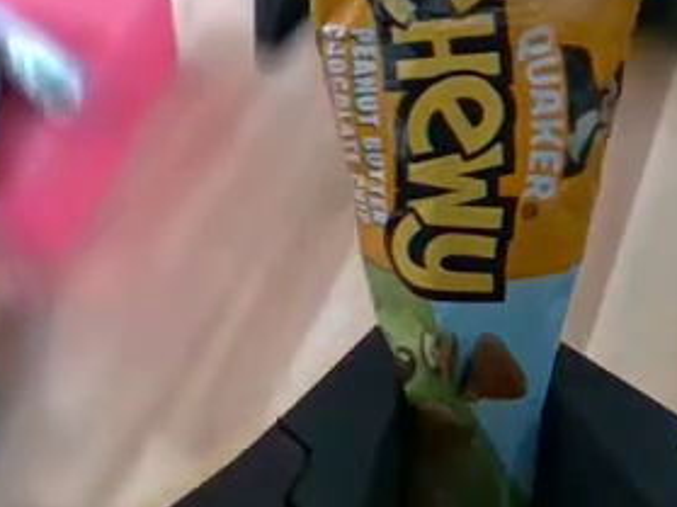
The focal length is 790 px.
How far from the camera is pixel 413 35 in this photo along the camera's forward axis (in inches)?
2.73

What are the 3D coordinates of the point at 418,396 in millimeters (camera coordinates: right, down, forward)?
(9, 15, 83)

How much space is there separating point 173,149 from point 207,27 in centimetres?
10.5

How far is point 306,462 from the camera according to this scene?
2.65 inches

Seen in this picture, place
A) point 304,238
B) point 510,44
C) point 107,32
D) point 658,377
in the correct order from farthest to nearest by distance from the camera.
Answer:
point 107,32 > point 304,238 > point 658,377 > point 510,44

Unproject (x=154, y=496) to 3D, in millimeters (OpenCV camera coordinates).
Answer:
(-85, 113, 376)

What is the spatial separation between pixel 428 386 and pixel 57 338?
1.235ft

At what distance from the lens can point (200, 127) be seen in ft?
1.614

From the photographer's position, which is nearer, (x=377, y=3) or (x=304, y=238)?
(x=377, y=3)

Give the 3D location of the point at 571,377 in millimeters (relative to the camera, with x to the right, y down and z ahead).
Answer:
(25, 13, 84)

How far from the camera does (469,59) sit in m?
0.069

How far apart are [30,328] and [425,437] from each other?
37.8 cm

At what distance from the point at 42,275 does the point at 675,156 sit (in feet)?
1.206

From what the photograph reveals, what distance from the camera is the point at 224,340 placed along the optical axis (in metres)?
0.414

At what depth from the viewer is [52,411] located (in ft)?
1.320

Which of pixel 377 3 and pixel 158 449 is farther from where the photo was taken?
pixel 158 449

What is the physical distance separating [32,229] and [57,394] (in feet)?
0.284

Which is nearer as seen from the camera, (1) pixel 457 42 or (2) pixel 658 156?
(1) pixel 457 42

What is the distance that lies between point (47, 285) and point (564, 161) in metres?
0.408

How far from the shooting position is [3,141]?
490mm

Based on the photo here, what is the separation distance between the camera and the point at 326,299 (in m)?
0.423

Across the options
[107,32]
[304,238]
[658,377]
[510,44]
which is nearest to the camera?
[510,44]

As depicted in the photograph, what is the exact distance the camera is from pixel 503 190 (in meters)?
0.073
